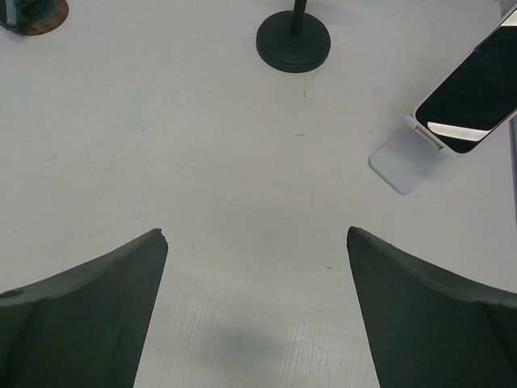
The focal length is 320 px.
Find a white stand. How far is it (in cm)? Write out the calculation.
Pixel: (408, 158)
Endpoints: (388, 140), (427, 178)
Apparent size = sqrt((427 - 388)^2 + (178 - 140)^2) = 54 px
Actual size ≈ 6.9 cm
Distance = focal length * actual size / apparent size = 320 * 6.9 / 54 = 40.9 cm
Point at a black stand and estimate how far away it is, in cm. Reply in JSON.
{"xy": [293, 40], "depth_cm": 45.7}
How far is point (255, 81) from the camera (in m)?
0.448
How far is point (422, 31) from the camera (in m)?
0.498
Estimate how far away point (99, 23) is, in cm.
47.7
